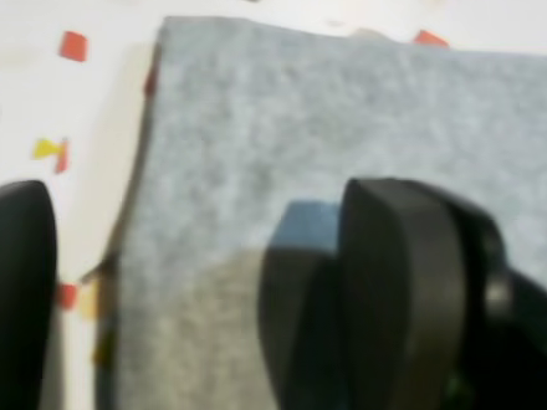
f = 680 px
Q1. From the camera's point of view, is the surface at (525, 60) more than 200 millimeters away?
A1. No

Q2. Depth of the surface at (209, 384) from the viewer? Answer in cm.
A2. Around 12.3 centimeters.

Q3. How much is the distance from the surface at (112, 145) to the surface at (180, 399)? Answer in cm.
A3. 5.9 centimeters

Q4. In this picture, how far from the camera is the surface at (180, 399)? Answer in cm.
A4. Estimated at 12.2 centimeters.

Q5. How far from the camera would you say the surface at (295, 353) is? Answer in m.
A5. 0.123 meters, roughly.

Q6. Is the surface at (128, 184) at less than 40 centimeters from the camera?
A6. Yes

